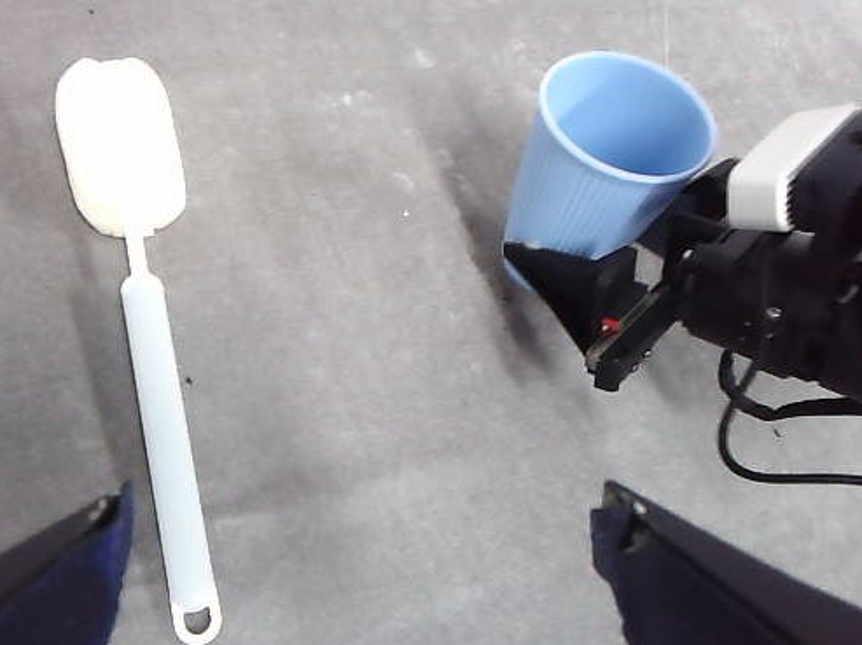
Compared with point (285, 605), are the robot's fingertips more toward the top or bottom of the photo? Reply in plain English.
The robot's fingertips are nearer the top of the photo than point (285, 605).
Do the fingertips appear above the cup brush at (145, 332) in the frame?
No.
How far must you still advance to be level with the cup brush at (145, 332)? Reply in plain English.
About 23.4 cm along the axis.
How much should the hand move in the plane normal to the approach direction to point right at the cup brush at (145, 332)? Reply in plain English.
Go 10.1 cm left and 4.7 cm down.
